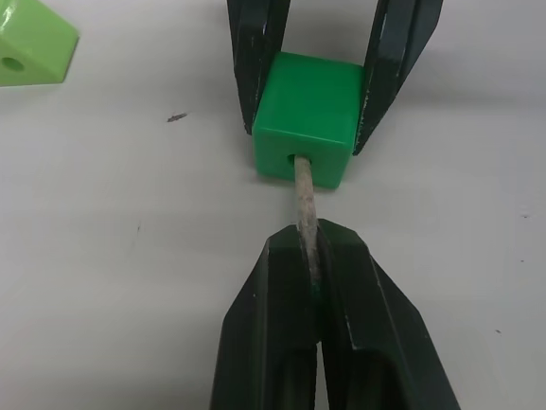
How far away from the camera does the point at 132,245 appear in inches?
4.84

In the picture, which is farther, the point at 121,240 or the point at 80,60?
the point at 80,60

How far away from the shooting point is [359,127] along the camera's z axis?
111mm

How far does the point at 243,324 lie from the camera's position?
0.065 m

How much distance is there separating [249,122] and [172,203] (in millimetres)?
39

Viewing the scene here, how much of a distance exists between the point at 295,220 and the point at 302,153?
0.074ft

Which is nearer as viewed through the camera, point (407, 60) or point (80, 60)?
point (407, 60)

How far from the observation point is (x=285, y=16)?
0.129m

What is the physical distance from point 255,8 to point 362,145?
0.169 ft

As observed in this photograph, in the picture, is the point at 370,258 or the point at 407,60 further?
the point at 407,60

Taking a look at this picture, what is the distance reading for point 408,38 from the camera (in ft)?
0.342

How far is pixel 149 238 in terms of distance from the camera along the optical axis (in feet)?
0.406

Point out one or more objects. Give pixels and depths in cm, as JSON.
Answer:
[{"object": "dark green cube", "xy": [309, 115], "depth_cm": 10.9}]

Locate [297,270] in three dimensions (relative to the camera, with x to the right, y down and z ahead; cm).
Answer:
(0.5, 1.2, 7.0)

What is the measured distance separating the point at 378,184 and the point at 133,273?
8.6 cm

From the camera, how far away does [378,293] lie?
66 mm

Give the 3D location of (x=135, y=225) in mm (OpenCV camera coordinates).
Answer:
(-46, 7, 126)

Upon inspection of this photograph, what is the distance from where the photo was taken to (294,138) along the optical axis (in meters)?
0.106
